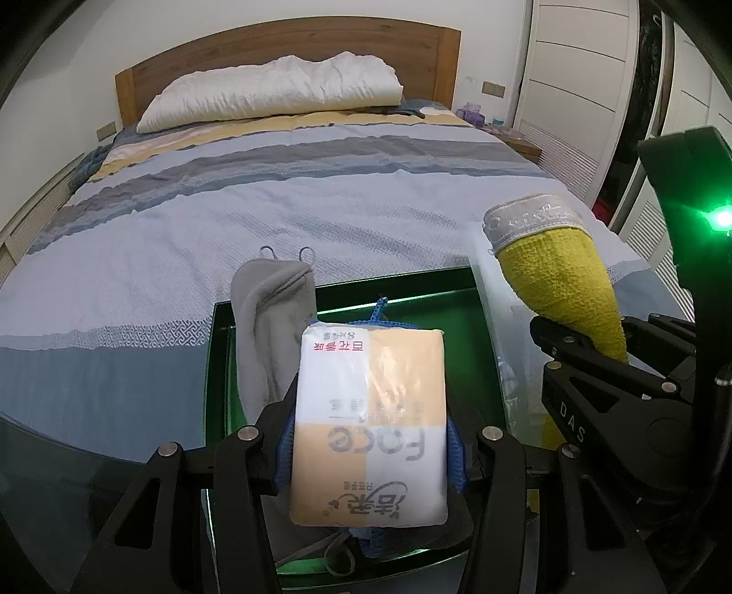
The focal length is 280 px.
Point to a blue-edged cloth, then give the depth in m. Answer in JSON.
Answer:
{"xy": [457, 462], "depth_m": 0.072}

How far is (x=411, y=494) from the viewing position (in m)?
0.075

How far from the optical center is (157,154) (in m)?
0.650

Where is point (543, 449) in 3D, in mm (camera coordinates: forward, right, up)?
(68, 56, -45)

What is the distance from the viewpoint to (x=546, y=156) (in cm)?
113.1

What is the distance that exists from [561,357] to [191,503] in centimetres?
15.6

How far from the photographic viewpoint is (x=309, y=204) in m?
0.374

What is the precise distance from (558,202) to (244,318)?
0.736 ft

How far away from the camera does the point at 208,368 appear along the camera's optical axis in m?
0.182

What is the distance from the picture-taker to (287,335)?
0.192 m

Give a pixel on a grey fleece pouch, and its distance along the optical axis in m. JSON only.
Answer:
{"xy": [270, 329], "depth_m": 0.194}

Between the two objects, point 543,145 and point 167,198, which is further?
point 543,145

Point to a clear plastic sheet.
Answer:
(503, 320)

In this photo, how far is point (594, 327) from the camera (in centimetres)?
10.9

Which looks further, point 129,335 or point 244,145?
point 244,145

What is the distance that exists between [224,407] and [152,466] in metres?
0.142

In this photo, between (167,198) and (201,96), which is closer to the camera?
(167,198)

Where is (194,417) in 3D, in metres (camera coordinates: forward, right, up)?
(0.175, -0.132, -0.083)

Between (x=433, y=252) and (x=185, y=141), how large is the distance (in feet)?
3.142

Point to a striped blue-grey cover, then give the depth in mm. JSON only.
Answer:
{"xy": [274, 201], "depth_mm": 381}

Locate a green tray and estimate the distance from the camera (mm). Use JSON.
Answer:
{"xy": [425, 311], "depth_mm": 250}

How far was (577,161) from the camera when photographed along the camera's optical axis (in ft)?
3.131

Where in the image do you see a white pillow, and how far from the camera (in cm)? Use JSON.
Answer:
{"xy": [274, 92], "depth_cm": 71.4}
